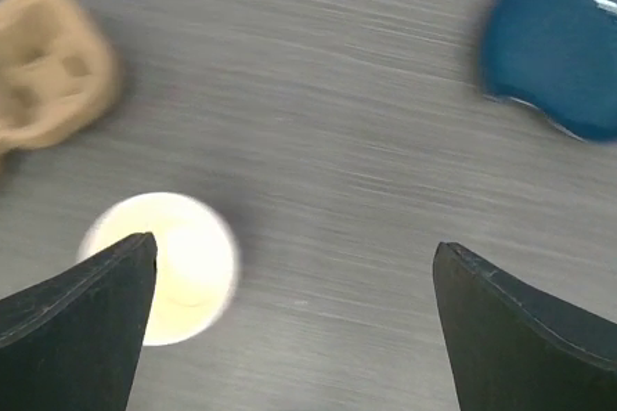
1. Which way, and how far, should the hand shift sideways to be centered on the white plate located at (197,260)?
5.9 centimeters to the left
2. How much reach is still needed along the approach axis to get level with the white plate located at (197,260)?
9.0 centimeters
